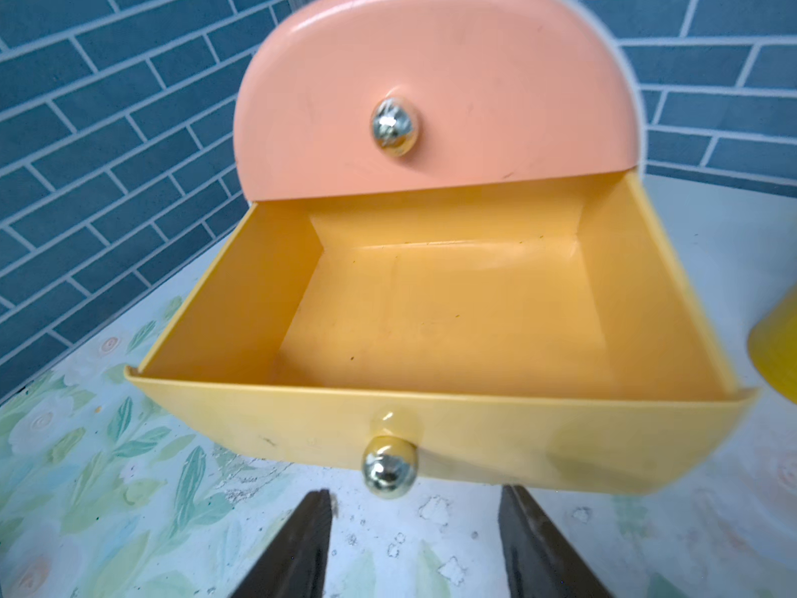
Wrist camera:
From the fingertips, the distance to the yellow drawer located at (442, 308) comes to 13.9 centimetres.
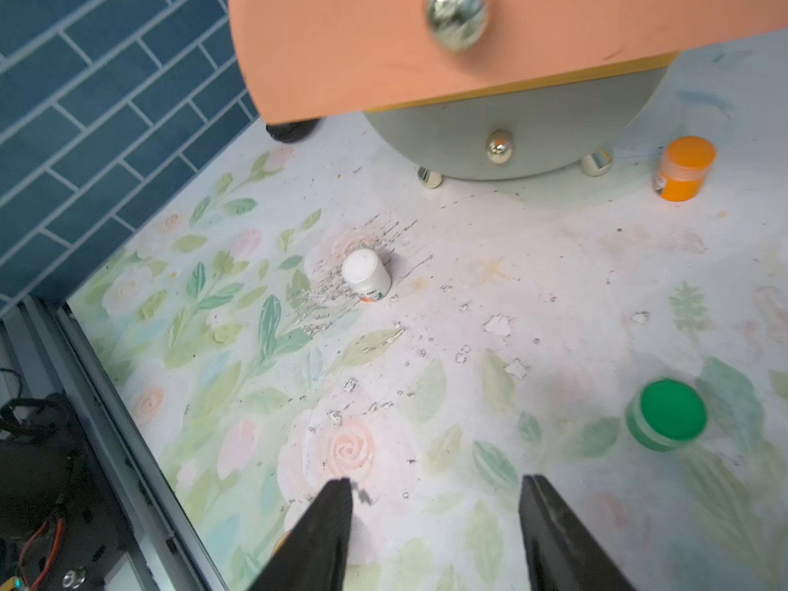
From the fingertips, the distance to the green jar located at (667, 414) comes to 16.2 centimetres.
